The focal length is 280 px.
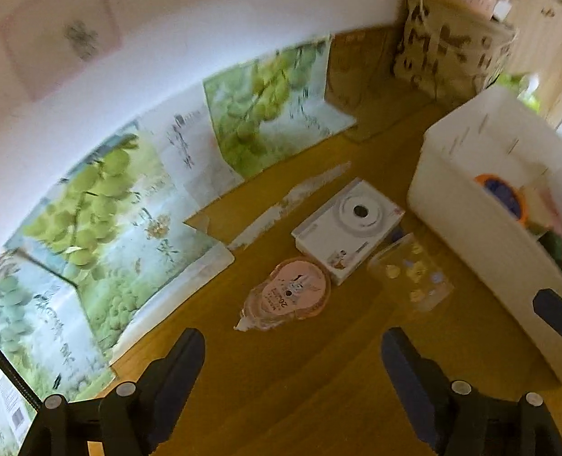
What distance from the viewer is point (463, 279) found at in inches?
8.33

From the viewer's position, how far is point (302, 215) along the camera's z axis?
25.2cm

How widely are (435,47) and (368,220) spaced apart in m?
0.288

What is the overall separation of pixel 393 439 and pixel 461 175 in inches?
8.00

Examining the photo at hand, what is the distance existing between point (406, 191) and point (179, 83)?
23.3cm

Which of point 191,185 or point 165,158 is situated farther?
point 191,185

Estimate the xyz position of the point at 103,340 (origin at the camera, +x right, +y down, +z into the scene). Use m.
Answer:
(-0.161, 0.095, 0.199)

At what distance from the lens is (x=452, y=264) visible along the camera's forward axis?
220 mm

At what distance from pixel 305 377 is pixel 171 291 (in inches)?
5.15

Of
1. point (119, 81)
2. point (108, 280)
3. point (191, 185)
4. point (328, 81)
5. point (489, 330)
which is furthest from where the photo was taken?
point (328, 81)

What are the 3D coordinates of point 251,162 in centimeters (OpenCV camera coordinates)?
(-3.1, -7.0, 28.7)

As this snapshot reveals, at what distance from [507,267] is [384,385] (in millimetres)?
138

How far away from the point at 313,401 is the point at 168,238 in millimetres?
189

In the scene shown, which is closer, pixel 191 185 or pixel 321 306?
pixel 321 306

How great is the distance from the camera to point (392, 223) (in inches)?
8.73

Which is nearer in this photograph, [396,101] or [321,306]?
[321,306]

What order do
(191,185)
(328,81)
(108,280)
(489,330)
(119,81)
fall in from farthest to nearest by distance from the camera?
(328,81)
(191,185)
(108,280)
(489,330)
(119,81)

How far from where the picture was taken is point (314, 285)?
0.659ft

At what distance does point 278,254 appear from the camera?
23.4 centimetres

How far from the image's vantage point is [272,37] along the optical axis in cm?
21.4

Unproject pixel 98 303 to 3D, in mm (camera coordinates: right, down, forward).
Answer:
(-175, 66, 217)

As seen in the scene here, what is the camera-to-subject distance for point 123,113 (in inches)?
6.85

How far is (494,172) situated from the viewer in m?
0.276
